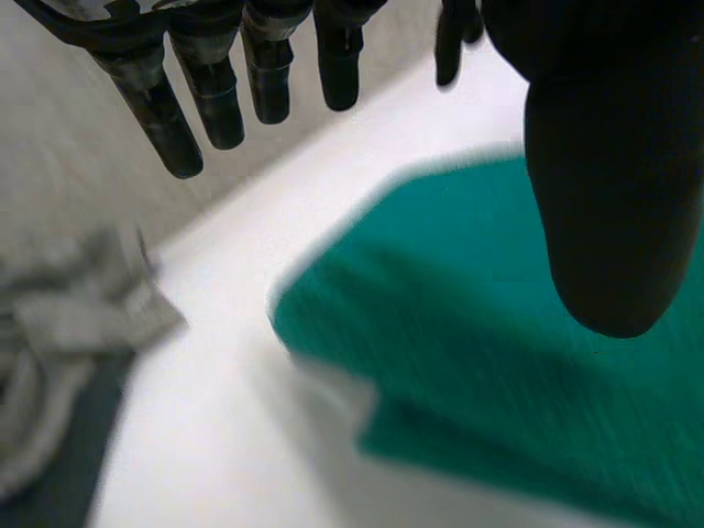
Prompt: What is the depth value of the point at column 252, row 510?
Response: around 202 mm

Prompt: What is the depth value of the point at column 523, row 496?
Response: around 164 mm

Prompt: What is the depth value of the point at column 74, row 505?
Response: around 247 mm

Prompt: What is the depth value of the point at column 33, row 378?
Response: around 358 mm

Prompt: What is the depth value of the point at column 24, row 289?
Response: around 467 mm

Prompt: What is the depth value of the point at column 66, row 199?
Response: around 566 mm

